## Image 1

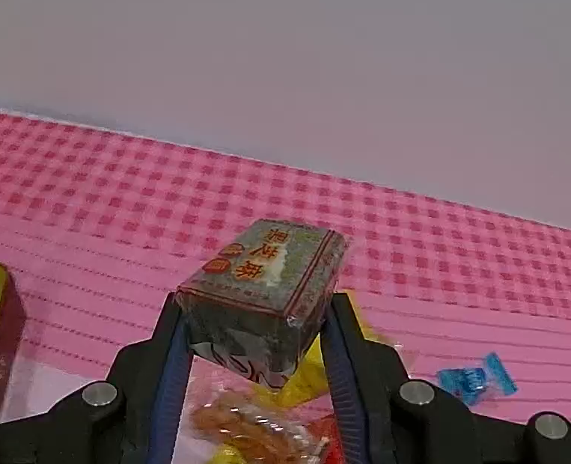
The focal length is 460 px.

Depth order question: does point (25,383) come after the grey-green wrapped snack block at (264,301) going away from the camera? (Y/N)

Y.

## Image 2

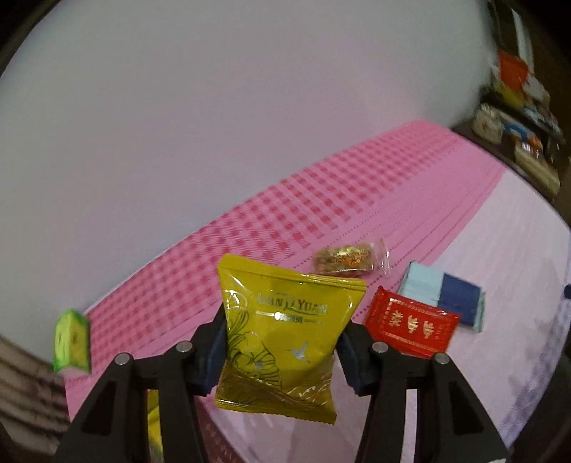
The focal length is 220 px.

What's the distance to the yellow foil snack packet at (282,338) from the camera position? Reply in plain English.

The camera is 8.6 centimetres from the yellow foil snack packet at (282,338).

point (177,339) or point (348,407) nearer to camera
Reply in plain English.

The closer one is point (348,407).

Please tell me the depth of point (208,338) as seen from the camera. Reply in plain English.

I'd estimate 7.7 centimetres.

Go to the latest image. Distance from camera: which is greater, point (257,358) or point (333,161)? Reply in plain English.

It would be point (333,161).

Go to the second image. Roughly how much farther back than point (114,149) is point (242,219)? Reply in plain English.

15.3 centimetres more distance.

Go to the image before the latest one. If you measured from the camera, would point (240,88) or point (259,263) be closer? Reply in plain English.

Point (259,263) is closer to the camera.

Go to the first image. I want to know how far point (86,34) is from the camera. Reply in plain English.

Estimated at 43.6 centimetres.

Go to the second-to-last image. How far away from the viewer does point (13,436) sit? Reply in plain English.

Looks like 6.7 centimetres.

